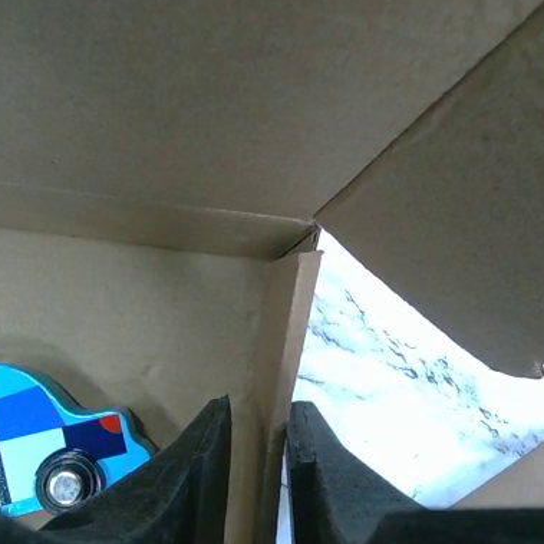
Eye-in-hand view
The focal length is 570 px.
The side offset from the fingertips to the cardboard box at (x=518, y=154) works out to 0.039 meters right.
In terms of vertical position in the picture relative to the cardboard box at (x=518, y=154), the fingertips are further down.
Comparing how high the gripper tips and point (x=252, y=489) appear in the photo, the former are higher.
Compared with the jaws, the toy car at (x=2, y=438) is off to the left.
